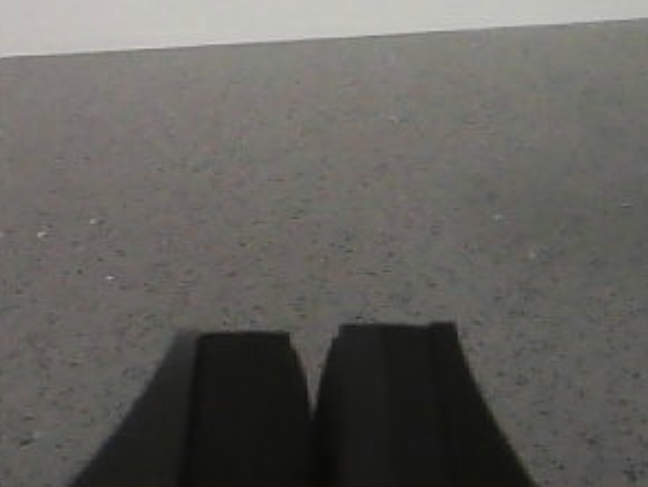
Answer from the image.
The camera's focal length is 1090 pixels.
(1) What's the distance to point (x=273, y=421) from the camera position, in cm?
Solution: 10.1 centimeters
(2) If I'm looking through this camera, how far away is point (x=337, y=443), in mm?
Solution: 98 millimeters
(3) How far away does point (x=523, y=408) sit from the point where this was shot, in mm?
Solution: 330 millimeters
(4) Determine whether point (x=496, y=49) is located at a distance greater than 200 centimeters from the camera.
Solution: No
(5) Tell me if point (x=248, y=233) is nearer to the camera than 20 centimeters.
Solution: No
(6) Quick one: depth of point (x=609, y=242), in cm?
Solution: 42.5 centimeters
